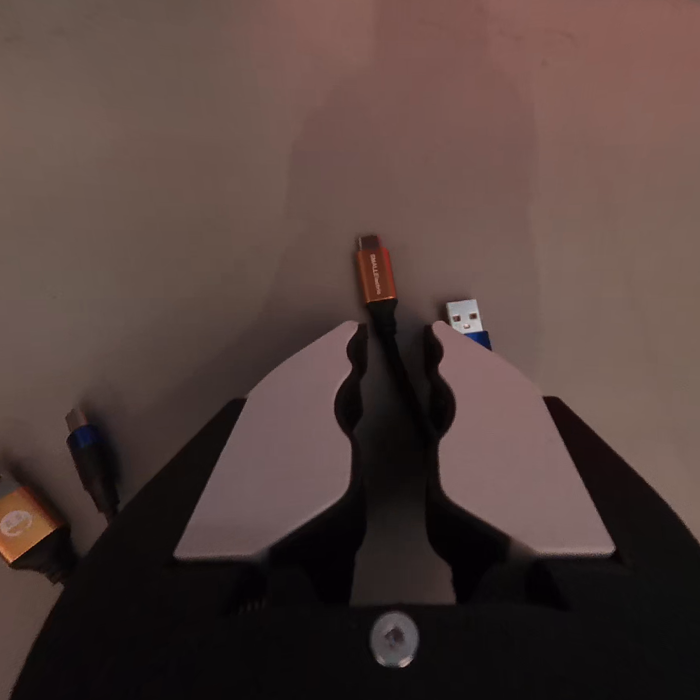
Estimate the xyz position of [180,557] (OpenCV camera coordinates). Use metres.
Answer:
(-0.025, 0.032, 0.067)

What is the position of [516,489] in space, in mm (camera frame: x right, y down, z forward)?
(30, 25, 71)

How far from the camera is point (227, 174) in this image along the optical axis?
16.5cm

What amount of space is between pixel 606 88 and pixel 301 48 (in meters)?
0.129

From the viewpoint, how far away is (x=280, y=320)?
152 mm

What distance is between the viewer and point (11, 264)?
16.2 cm

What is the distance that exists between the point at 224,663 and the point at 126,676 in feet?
0.044

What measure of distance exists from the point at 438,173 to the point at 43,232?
146 mm

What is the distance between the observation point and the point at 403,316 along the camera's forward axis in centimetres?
14.9

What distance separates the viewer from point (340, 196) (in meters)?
0.160

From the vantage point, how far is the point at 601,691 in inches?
1.67

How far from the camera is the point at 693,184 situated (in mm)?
151

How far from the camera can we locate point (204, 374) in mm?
149

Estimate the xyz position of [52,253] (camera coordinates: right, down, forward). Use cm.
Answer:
(-10.3, -3.4, 16.2)

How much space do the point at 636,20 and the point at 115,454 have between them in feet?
0.893

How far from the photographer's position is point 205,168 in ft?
0.543
